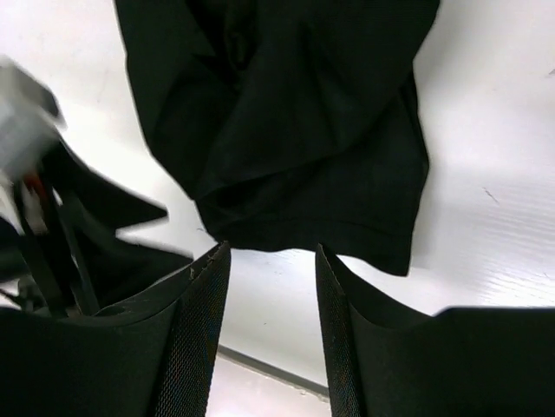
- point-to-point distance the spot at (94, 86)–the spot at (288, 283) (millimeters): 322
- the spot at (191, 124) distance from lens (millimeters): 274
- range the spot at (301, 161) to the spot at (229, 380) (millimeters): 315
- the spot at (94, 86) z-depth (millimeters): 398
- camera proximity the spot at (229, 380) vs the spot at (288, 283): spot at (288, 283)
